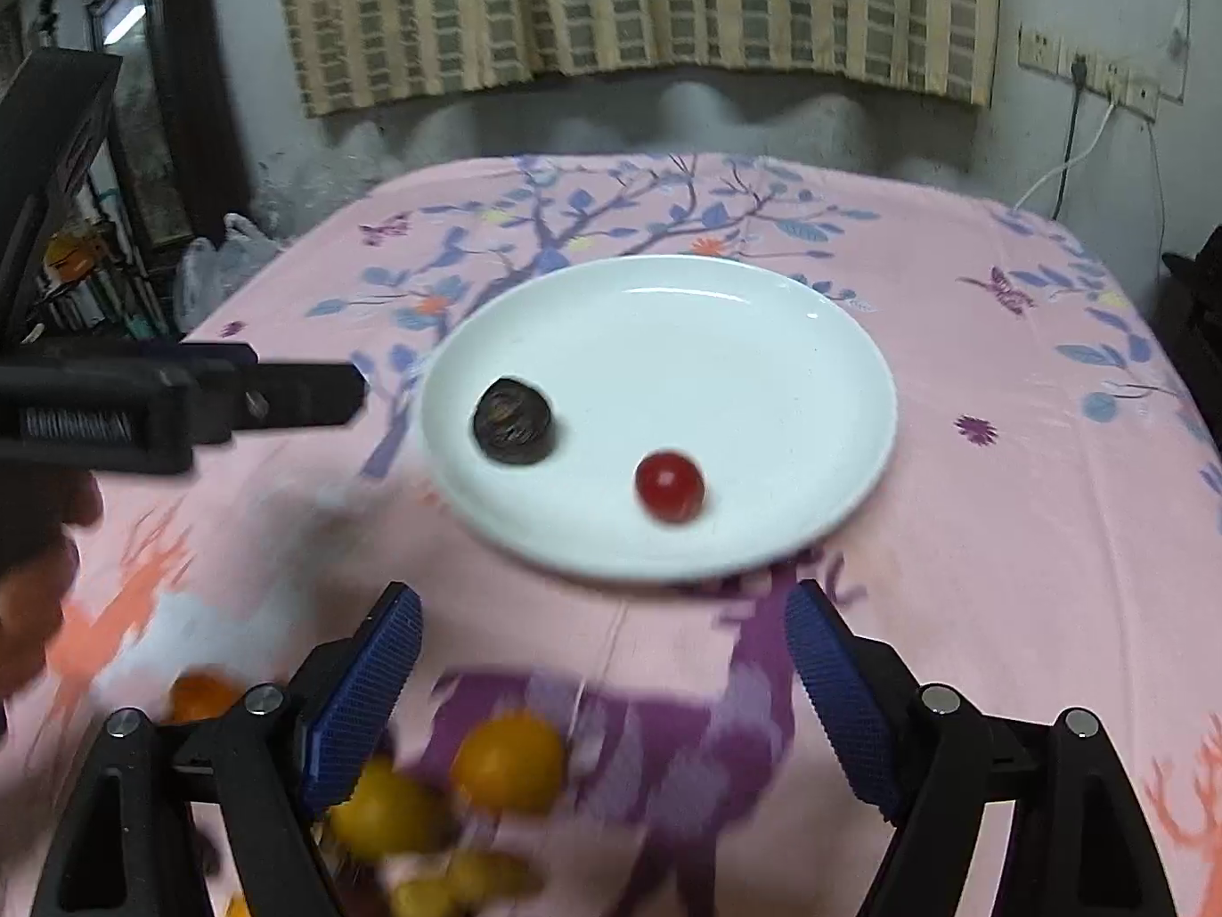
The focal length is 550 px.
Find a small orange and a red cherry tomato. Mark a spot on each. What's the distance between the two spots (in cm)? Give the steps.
Small orange: at (510, 763), depth ≈ 15.4 cm
Red cherry tomato: at (669, 481), depth ≈ 23.1 cm
Gap in the image plane ≈ 10.4 cm
Depth gap = 23.1 − 15.4 = 7.7 cm
Straight-line distance = √(gap in the image plane² + depth gap²) = √(10.4² + 7.7²) = 12.9 cm
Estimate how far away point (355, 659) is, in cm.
8.4
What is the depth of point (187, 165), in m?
1.04
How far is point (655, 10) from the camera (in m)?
0.71
